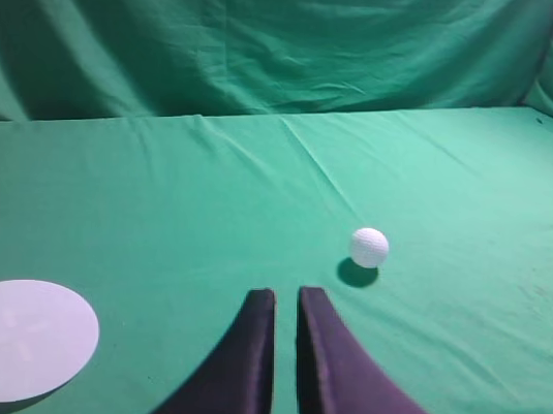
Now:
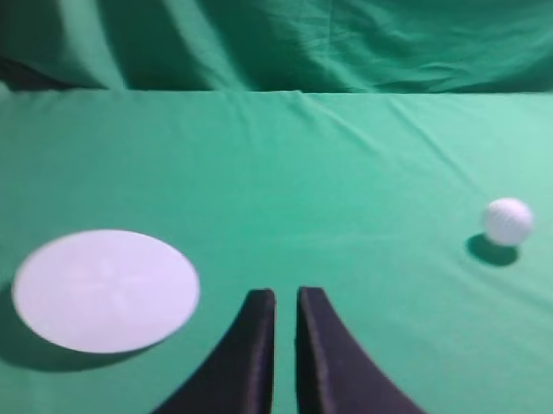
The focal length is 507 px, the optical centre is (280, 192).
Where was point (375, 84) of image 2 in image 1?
[272, 104]
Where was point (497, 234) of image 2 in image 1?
[360, 259]
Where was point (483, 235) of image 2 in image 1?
[350, 259]
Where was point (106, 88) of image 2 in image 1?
[9, 120]
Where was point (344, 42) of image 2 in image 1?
[241, 68]
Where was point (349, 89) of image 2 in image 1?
[249, 110]
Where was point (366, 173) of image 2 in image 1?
[257, 201]
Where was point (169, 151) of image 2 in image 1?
[71, 188]
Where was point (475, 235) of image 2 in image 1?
[345, 259]
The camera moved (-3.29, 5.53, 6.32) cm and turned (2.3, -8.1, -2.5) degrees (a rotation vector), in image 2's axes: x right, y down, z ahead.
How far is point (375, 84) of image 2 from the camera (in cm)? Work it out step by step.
Same point in image 1: (272, 104)
Lens distortion: small
With the camera's turn undone = (272, 104) rotated by (-2.3, 8.1, 2.5) degrees = (347, 126)
Shift in y = 126 - 84 = 42 px
Pixels from centre = 126 - 192 = -66 px
Depth = (focal length * move down - pixels from centre * move ahead) / shift = (507 * 5.53 - (-66) * 6.32) / 42 = (2803.71 - (-417.12)) / 42 = 3220.83 / 42 = 76.7 cm
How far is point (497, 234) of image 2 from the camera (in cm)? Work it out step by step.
Same point in image 1: (360, 259)
Lens distortion: small
With the camera's turn undone = (360, 259) rotated by (-2.3, 8.1, 2.5) degrees = (433, 288)
Shift in x = 433 - 497 = -64 px
Pixels from centre = 433 - 280 = 153 px
Depth = (focal length * move right - pixels from centre * move ahead) / shift = (507 * (-3.29) - 153 * 6.32) / (-64) = (-1668.03 - 966.96) / (-64) = -2634.99 / (-64) = 41.2 cm
